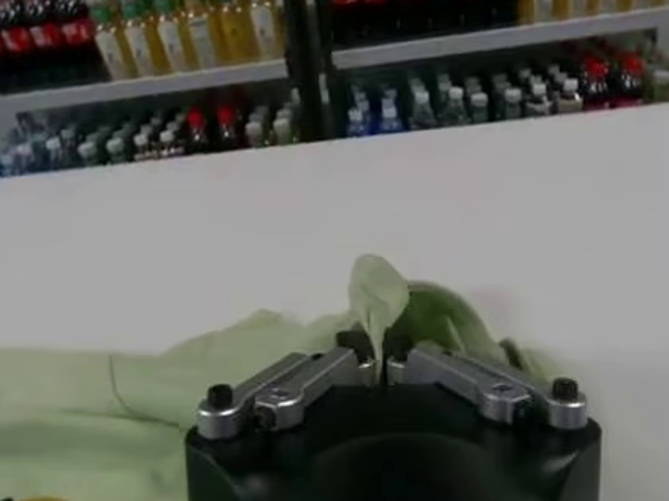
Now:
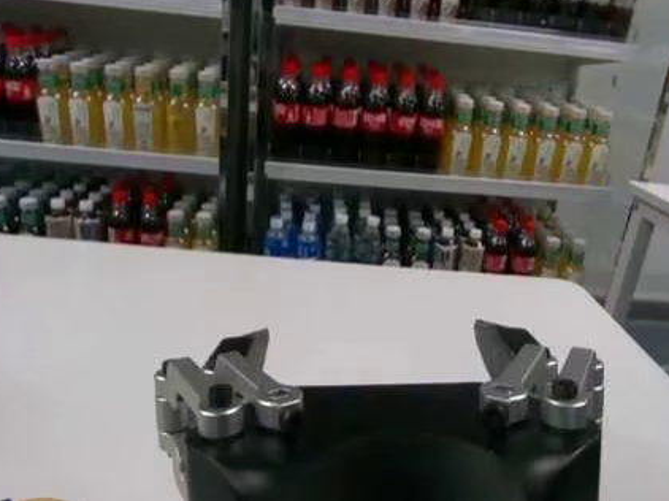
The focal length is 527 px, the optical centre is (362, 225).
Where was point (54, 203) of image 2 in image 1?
[138, 140]
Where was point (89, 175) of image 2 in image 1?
[162, 107]
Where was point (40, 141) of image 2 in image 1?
[109, 81]
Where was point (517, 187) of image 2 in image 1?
[614, 22]
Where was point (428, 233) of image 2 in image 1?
[518, 95]
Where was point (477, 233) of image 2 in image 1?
[572, 84]
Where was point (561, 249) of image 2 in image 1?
out of view
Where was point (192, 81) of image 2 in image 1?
out of view
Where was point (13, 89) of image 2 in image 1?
[71, 32]
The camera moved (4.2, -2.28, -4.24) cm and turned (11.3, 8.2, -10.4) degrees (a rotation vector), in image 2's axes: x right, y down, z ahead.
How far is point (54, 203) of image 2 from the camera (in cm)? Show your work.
Match in image 1: (138, 140)
Lens distortion: small
With the camera's turn undone = (138, 140) rotated by (-11.3, -8.2, 10.4) degrees = (60, 194)
Shift in y = 194 - 203 = -9 px, too small to triangulate
Estimated depth ≈ 129.0 cm
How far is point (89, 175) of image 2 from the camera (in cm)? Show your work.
Match in image 1: (162, 107)
Lens distortion: small
With the camera's turn undone = (162, 107) rotated by (-11.3, -8.2, 10.4) degrees = (95, 166)
Shift in y = 166 - 175 = -9 px, too small to triangulate
Estimated depth ≈ 150.3 cm
